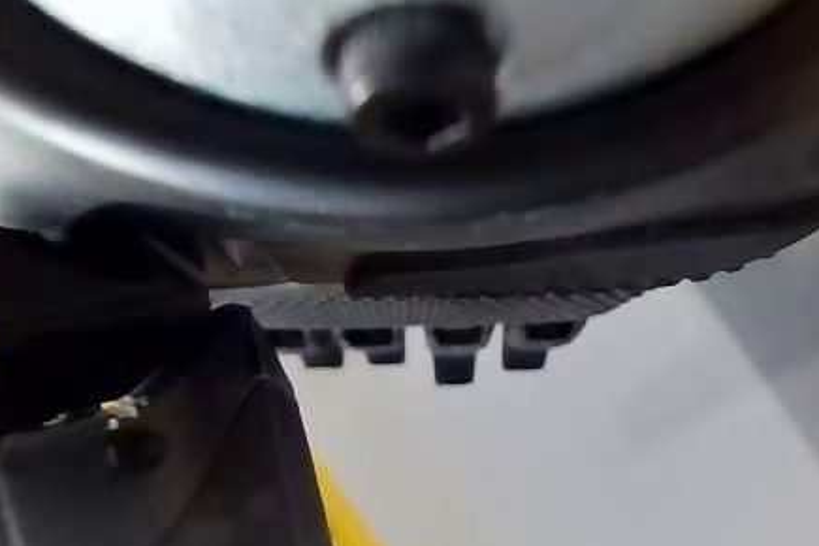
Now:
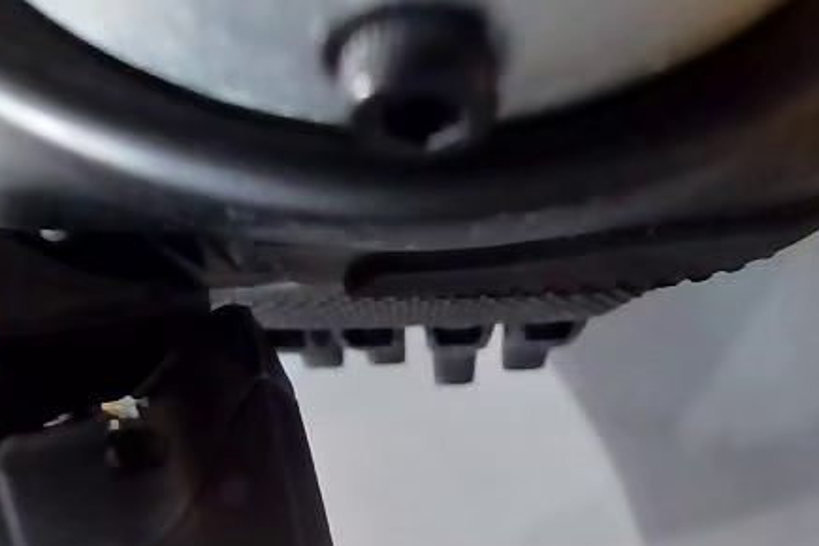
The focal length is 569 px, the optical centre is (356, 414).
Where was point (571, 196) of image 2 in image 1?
on the gripper
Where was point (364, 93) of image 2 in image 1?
moved
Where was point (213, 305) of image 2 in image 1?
on the gripper
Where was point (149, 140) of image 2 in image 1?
moved
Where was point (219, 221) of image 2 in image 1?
on the gripper
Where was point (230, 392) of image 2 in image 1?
on the gripper
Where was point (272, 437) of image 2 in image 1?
on the gripper
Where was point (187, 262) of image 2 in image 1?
on the gripper
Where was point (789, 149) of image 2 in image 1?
on the gripper
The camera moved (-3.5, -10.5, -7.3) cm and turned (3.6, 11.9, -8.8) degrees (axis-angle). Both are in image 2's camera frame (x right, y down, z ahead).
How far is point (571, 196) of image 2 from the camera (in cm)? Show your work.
Same point in image 1: it moves with the camera, so can't triangulate
Depth by eye ≈ 6.1 cm
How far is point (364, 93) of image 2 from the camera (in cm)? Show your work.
Same point in image 1: it moved, so can't triangulate
Depth by eye ≈ 5.4 cm
